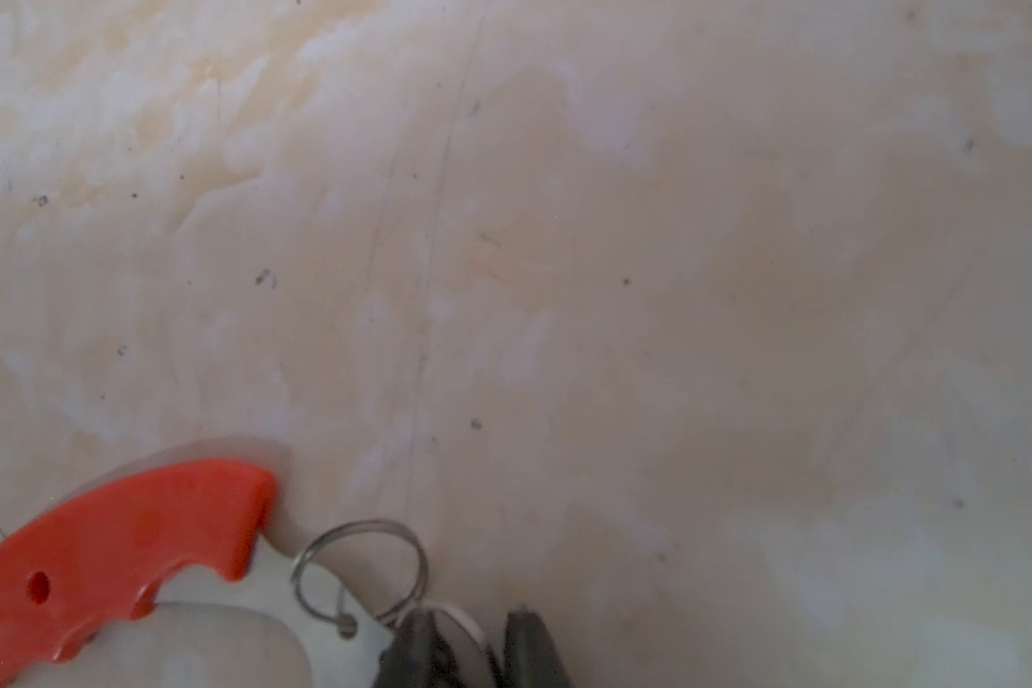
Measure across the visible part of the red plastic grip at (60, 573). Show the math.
True span ≈ 2.8 cm
Edges: (31, 521), (94, 634)
Span in pixels = sqrt((94 - 31)^2 + (634 - 521)^2) = 129 px
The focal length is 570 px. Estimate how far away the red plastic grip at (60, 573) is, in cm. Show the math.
Distance from the camera = focal length * true span / span in pixels = 570 * 2.8 / 129 = 12.4 cm
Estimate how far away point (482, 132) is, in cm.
11.6
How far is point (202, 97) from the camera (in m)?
0.142
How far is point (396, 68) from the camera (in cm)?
12.5
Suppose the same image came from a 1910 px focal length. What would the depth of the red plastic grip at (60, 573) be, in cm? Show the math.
Distance from the camera = focal length * true span / span in pixels = 1910 * 2.8 / 129 = 41.5 cm
